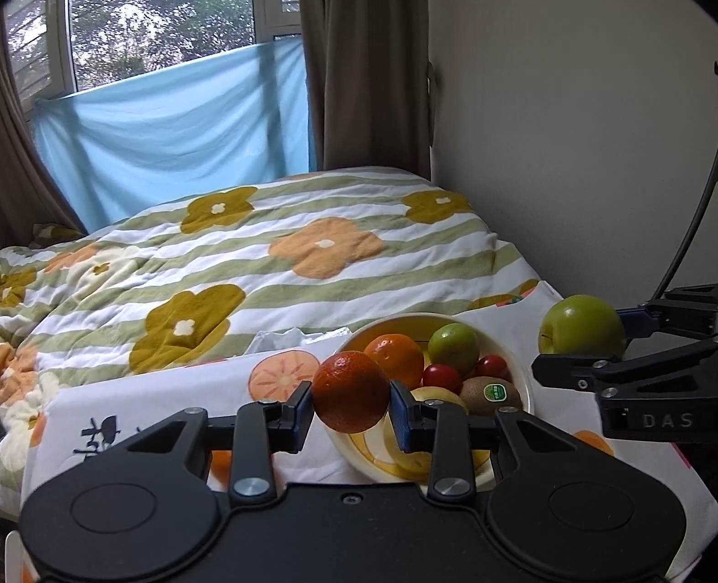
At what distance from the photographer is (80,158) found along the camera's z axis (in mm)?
1081

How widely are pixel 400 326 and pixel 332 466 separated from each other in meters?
0.165

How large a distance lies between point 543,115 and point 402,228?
1.806ft

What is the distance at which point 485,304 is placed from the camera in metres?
0.693

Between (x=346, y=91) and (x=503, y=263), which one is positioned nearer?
(x=503, y=263)

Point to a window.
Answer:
[144,37]

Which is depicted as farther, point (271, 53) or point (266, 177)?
point (266, 177)

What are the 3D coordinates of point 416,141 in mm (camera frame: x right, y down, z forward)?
(259, -671, 1406)

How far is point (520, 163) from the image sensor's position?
93.4cm

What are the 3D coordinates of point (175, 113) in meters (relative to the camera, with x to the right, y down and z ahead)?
(-0.791, -0.792, 1.178)

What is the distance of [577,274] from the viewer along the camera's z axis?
0.823 metres

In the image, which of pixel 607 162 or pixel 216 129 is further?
pixel 216 129

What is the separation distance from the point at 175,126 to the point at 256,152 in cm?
40.9

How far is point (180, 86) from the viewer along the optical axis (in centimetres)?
111.7

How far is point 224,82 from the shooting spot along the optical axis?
1185mm

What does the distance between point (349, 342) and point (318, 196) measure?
857 mm

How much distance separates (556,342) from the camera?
16.2cm

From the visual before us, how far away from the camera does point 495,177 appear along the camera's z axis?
3.513 feet
